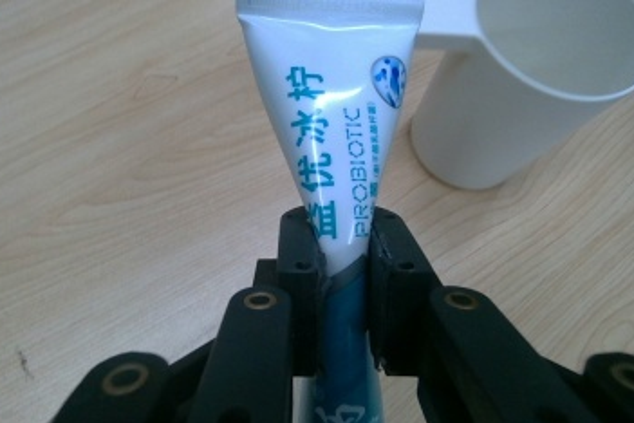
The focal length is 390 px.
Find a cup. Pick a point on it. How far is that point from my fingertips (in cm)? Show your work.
Where the fingertips would meet: at (331, 243), depth: about 11.4 cm
Cup: at (539, 85), depth: about 14.9 cm
Forward = object depth - fingertip depth = 14.9 - 11.4 = 3.5 cm
Right of the fingertips: about 8.3 cm
Down from the fingertips: about -5.8 cm
Distance = sqrt(forward^2 + right^2 + down^2) = sqrt(3.5^2 + 8.3^2 + (-5.8)^2) = 10.7 cm
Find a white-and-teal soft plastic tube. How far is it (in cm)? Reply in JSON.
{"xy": [326, 116], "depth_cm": 8.6}
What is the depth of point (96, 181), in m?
0.24
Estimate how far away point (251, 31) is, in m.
0.09
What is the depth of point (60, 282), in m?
0.21
